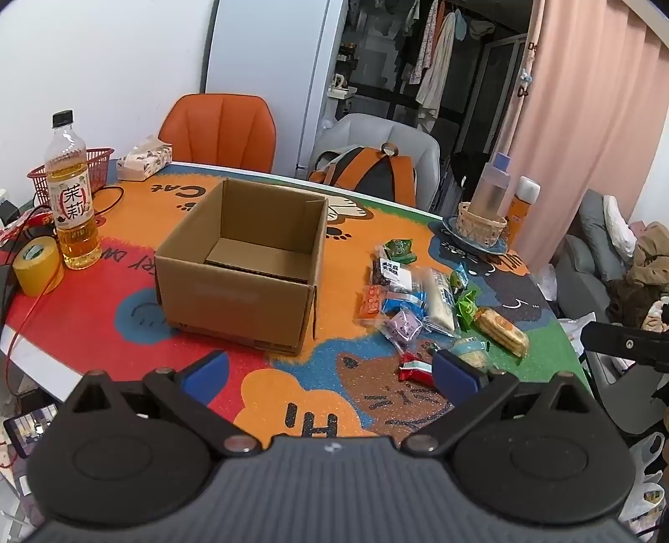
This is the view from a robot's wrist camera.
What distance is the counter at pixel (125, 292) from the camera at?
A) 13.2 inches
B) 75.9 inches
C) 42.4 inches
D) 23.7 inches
A
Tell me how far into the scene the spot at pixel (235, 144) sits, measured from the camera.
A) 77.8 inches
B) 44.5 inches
B
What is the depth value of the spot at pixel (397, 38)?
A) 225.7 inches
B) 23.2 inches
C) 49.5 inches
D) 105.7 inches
D
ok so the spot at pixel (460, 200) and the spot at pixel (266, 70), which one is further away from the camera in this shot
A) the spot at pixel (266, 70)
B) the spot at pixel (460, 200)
B
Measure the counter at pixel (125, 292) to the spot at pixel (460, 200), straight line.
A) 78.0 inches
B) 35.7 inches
A
